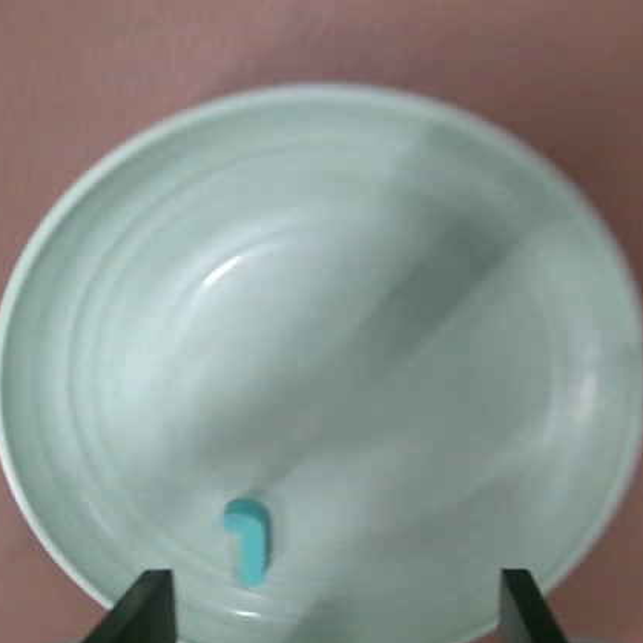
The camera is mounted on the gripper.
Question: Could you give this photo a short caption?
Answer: Small teal hook-shaped piece in a pale green dish

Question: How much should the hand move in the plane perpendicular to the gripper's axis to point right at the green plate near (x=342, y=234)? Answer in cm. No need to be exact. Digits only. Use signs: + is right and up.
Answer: (0, 10)

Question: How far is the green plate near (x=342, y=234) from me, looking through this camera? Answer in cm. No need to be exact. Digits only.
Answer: 18

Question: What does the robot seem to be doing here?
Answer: It seems to be picking up or placing a small teal hook-shaped piece, though the photo doesn't show which.

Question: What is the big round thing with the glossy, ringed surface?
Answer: A pale green dish

